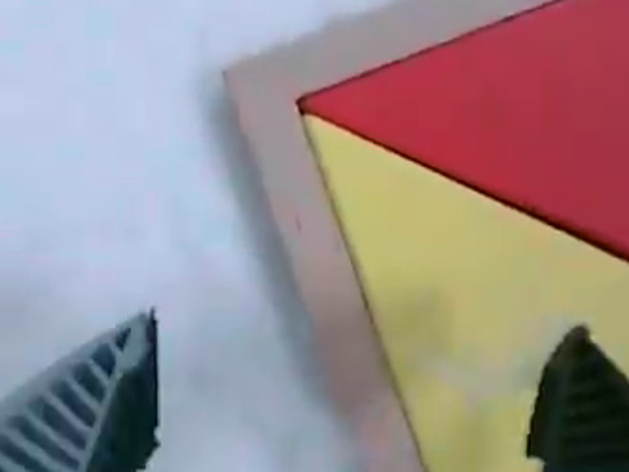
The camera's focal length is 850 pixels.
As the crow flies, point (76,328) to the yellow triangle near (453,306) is 67 millimetres.
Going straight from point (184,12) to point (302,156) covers 35 millimetres.
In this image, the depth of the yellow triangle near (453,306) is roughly 144 millimetres.
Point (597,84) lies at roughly 143 millimetres from the camera.
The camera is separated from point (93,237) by 153 millimetres.
